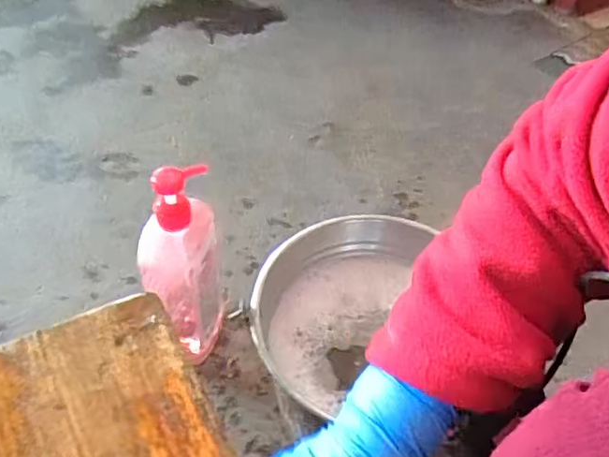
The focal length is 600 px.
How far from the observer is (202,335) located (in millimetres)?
695

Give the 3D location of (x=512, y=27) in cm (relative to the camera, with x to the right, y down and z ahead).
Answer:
(46.3, -44.8, 132.0)

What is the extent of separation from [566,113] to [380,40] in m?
1.063

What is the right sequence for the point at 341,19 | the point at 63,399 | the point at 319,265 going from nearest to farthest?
the point at 63,399 → the point at 319,265 → the point at 341,19

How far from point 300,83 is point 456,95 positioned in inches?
12.66

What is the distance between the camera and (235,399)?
0.699 meters

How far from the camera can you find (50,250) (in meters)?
0.839

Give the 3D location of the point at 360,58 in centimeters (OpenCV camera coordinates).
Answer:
(11.8, -35.5, 124.8)

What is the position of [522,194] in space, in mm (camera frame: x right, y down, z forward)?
(132, -21, 359)

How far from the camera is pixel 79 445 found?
41.8 centimetres

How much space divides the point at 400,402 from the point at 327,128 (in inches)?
29.82

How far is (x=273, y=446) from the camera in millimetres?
667

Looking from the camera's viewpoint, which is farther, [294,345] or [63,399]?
[294,345]

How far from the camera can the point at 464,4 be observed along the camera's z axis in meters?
1.398

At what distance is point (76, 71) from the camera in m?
1.148

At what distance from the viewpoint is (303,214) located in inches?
35.81

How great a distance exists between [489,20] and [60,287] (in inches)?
43.33

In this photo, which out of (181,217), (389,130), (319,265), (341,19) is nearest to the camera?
(181,217)

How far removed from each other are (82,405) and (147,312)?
0.284 feet

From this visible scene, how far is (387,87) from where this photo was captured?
1202 mm

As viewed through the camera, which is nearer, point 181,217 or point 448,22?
point 181,217

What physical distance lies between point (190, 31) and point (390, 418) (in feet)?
3.568

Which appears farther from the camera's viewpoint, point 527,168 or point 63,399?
point 63,399
